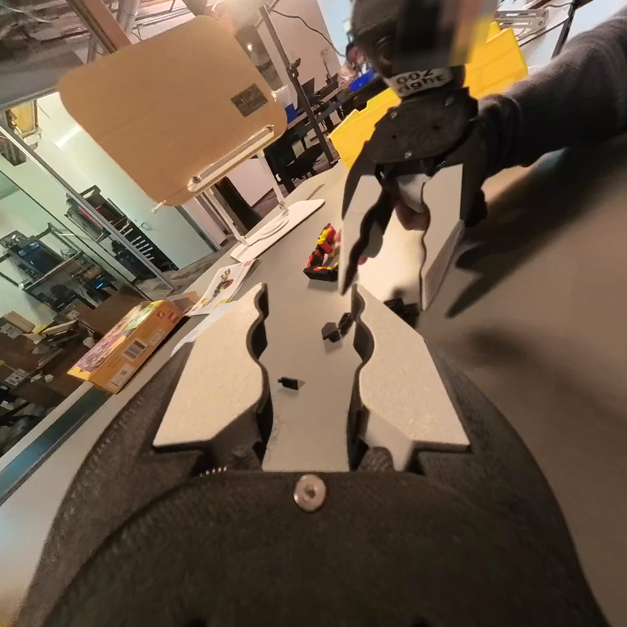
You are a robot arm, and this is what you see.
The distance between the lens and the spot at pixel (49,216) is 4.2 meters.
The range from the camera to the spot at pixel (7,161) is 3.7 meters.
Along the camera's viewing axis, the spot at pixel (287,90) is 2.0 meters out.
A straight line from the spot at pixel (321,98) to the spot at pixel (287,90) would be 0.7 meters long.
